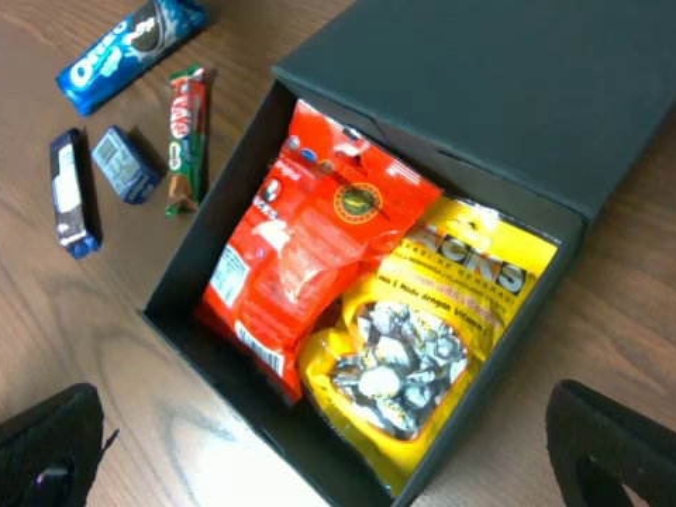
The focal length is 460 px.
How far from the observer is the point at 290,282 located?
0.277 meters

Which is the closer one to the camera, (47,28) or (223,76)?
(223,76)

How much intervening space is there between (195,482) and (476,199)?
29.5 centimetres

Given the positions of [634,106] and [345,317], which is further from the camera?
[345,317]

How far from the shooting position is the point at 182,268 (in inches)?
11.94

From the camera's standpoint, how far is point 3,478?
2.67 inches

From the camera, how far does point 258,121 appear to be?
292mm

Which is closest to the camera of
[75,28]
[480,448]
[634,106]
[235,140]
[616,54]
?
[634,106]

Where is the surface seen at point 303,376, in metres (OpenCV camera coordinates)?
(-0.021, 0.075, 0.279)

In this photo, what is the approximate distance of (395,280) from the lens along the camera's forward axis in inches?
10.56

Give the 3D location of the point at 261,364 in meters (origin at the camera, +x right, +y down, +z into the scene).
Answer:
(-0.048, 0.069, 0.285)

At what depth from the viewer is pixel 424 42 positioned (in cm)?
27.6

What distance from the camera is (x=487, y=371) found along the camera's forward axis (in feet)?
0.703

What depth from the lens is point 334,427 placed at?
266 millimetres

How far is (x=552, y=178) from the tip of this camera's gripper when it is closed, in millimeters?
168

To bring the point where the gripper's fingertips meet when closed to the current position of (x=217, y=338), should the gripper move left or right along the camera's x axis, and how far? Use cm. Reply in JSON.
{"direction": "left", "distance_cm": 7.8}

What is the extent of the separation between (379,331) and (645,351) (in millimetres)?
142

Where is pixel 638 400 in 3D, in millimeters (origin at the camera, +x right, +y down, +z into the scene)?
(159, 78, 248)

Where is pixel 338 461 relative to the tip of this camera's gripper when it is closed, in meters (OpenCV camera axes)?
(0.005, 0.084, 0.166)

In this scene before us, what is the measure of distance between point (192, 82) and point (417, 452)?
347 mm

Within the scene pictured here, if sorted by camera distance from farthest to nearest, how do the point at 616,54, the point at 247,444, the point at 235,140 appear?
the point at 235,140, the point at 247,444, the point at 616,54

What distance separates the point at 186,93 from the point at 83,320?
23.7 cm

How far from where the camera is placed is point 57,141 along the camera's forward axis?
468mm

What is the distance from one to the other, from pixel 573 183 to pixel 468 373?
10.8 centimetres

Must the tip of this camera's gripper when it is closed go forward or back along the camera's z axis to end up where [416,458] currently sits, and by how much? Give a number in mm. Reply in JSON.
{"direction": "forward", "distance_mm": 152}

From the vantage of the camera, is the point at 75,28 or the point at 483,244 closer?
the point at 483,244

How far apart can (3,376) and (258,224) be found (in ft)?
1.244
